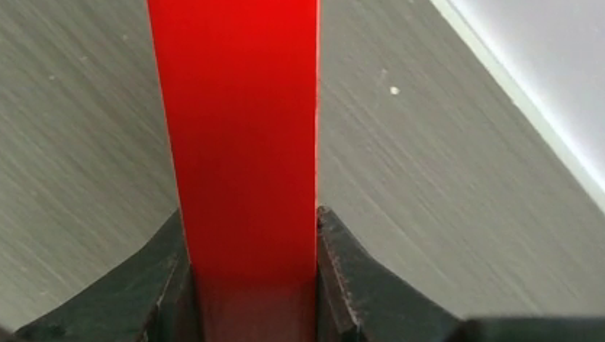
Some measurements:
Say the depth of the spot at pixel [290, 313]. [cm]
11.4
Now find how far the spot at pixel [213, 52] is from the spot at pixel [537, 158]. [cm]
61.9
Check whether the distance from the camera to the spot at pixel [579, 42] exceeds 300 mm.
yes
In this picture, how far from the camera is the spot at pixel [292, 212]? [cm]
10.0
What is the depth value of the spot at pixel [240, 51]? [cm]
8.1
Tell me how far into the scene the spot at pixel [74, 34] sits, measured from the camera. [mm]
439
